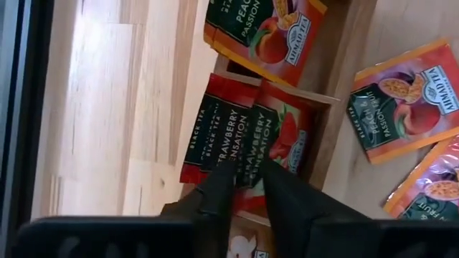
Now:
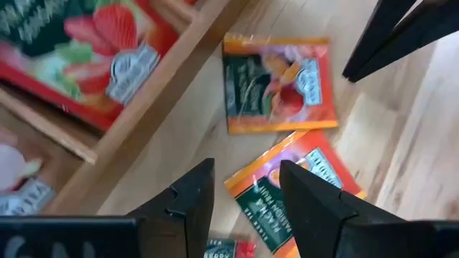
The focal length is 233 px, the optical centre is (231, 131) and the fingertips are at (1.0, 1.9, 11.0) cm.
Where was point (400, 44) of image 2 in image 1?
out of view
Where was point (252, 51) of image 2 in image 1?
[368, 83]
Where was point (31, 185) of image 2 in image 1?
[256, 255]
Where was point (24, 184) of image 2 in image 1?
[254, 256]
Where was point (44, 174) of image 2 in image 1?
[260, 245]
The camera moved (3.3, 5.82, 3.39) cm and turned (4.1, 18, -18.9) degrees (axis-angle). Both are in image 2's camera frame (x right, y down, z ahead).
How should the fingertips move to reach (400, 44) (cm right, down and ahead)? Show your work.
Same point in image 1: out of view, so can't triangulate
Depth ≈ 11.6 cm
Right of the camera = (x - centre x) × depth / focal length = (400 - 231) × 11.6 / 233 = 8.4 cm
Down from the camera = (y - centre y) × depth / focal length = (44 - 131) × 11.6 / 233 = -4.3 cm
Offset = (right, down, depth) - fingertips = (8.4, -4.3, 11.6) - (1.0, 1.9, 11.0) = (7.4, -6.2, 0.6) cm
Would closing now pinch that exact spot? no
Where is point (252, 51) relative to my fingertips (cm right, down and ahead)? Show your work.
Same point in image 1: (368, 83)
Lens distortion: small
Corrected for the turn = (368, 83) rotated by (-4.1, -18, 18.9) degrees = (287, 135)
Disparity in y = 135 - 51 = 84 px
Pixels from centre = 135 - 131 = 4 px
Depth = (focal length × move down - pixels from centre × move ahead) / disparity = (233 × 5.82 - 4 × 3.39) / 84 = (1356.06 - 13.56) / 84 = 1342.5 / 84 = 16.0 cm
Right of the camera = (x - centre x) × depth / focal length = (252 - 231) × 16.0 / 233 = 1.4 cm
Down from the camera = (y - centre y) × depth / focal length = (51 - 131) × 16.0 / 233 = -5.5 cm
Offset = (right, down, depth) - fingertips = (1.4, -5.5, 16.0) - (1.0, 1.9, 11.0) = (0.4, -7.4, 5.0) cm
Would closing now pinch that exact spot? no
